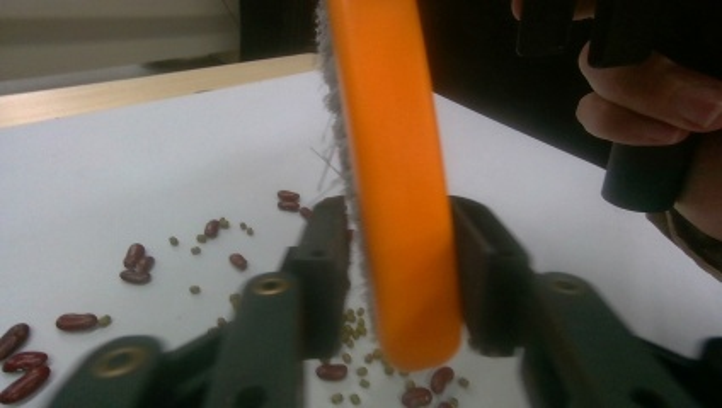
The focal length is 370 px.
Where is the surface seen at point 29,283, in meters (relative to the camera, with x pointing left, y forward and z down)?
(0.166, 0.184, 0.040)

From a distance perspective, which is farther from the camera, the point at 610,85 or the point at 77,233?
the point at 77,233

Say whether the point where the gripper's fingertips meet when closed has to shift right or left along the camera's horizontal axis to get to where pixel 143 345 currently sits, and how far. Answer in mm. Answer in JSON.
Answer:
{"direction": "left", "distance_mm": 45}

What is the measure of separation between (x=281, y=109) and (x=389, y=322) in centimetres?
33.6

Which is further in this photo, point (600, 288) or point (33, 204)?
point (600, 288)

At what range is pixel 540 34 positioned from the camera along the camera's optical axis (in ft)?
0.40

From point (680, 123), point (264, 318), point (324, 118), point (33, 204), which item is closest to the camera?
point (264, 318)

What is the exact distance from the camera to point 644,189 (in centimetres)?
13.4

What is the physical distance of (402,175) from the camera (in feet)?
0.27

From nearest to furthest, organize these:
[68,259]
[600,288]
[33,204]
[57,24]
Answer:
1. [68,259]
2. [33,204]
3. [600,288]
4. [57,24]

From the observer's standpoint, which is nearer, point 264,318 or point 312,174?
point 264,318

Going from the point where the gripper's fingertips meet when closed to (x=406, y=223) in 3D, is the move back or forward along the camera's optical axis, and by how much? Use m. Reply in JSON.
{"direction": "back", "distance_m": 0.029}

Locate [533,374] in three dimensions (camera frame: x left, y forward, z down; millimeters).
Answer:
(-32, 68, 32)

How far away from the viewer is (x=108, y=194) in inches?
9.50

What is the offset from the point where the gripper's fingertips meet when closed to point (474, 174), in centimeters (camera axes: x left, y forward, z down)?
(-10.1, 24.8, -3.5)

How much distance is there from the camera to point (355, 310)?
20.9 centimetres

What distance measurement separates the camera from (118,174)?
25.9 centimetres

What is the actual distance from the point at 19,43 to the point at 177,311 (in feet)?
4.46

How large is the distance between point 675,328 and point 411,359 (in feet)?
0.88

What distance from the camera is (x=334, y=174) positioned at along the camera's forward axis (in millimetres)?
311

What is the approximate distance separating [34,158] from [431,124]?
0.30 metres

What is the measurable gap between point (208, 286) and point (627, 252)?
12.98 inches

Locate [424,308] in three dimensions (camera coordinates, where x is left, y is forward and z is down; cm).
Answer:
(-1.5, 8.5, 2.4)

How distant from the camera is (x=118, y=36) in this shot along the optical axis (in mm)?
1232

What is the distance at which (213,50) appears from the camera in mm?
1498

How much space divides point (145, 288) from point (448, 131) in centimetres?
34.2

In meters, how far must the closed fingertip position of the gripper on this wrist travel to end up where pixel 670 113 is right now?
0.09
